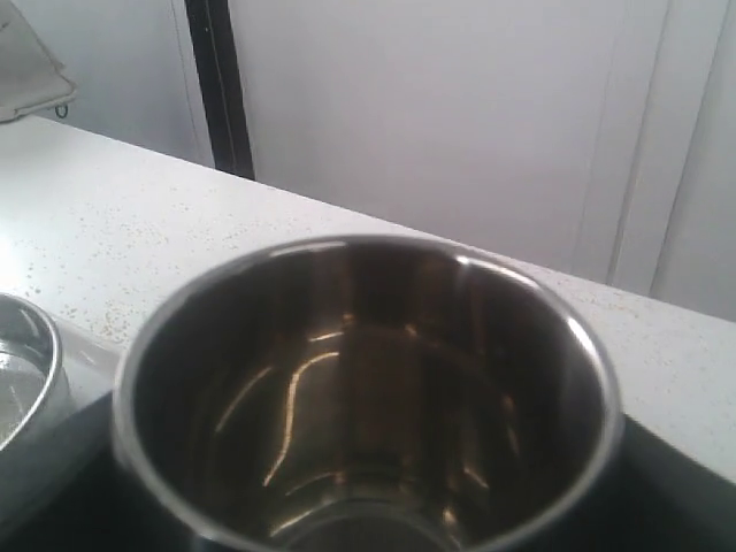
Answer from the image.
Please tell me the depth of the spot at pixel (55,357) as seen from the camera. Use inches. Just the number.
12.8
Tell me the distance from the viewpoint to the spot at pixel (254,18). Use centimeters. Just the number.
114.9
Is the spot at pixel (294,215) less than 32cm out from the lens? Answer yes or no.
No
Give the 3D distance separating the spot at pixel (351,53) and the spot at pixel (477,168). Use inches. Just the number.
12.4
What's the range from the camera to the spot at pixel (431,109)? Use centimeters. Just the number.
100.1
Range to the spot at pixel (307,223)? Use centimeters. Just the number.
59.8
